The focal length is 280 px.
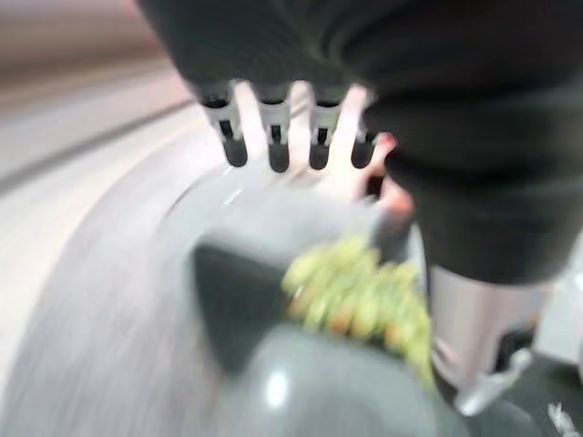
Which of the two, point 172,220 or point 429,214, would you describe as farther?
point 172,220

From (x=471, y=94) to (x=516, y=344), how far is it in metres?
0.080

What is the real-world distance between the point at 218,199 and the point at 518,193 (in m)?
0.487

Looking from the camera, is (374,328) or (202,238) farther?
(202,238)

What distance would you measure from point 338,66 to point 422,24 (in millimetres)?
25

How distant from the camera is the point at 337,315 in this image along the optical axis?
0.301m

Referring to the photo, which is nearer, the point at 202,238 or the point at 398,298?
the point at 398,298

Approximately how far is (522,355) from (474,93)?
3.50 inches

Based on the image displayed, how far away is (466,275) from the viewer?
0.061 m

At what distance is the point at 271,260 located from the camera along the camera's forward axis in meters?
0.407

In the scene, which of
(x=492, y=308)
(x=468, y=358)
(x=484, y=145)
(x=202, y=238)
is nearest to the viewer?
(x=484, y=145)

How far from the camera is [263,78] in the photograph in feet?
0.292

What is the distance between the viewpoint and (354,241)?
13.58 inches

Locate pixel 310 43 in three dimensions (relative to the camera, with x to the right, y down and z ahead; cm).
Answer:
(0.3, -4.1, 6.0)

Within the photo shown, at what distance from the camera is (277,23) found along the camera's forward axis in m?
0.056

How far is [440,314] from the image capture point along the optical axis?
0.269ft

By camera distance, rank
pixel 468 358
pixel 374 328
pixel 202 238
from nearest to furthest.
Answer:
pixel 468 358 < pixel 374 328 < pixel 202 238

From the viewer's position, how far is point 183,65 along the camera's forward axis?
2.89 inches

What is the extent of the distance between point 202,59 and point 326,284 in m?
0.273

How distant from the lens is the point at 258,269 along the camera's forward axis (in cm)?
39.6

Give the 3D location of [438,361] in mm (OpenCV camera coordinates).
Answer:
(52, 47, 102)

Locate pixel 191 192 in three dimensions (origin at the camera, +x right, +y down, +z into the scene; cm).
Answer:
(-18.6, -7.3, 49.6)

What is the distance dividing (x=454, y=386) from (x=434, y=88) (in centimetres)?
10.9
